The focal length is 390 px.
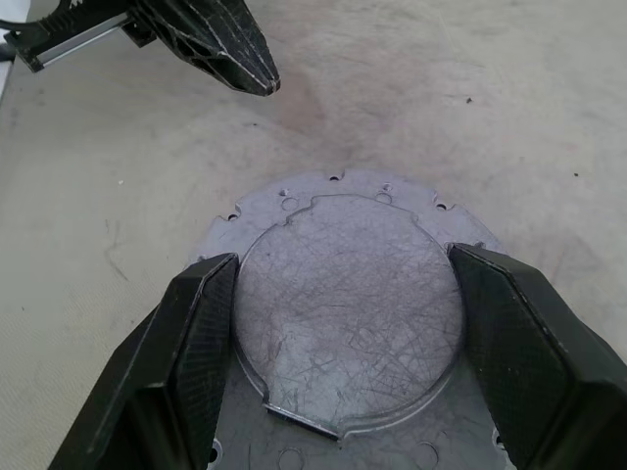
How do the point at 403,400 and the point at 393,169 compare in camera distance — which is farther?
the point at 393,169

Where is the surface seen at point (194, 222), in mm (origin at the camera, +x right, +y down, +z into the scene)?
(-44, -5, 148)

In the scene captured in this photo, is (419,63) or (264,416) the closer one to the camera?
(264,416)

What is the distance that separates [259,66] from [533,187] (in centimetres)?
11.7

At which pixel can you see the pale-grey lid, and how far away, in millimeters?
(347,304), 94 millimeters

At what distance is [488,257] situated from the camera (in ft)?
0.28

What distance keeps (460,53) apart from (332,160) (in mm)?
103

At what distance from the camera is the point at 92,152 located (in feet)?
0.56

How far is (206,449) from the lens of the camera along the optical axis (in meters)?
0.07

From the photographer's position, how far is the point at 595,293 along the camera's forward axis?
12.8 centimetres

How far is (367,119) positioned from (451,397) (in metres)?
0.13

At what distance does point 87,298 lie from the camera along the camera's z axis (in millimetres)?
133

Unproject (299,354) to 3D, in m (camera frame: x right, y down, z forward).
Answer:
(-0.002, 0.027, 0.087)

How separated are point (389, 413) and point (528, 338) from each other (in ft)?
0.11

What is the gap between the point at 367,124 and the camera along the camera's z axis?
0.18 m

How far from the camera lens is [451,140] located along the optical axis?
169 mm

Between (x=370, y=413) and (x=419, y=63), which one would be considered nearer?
(x=370, y=413)

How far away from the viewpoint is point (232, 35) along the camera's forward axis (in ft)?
0.45
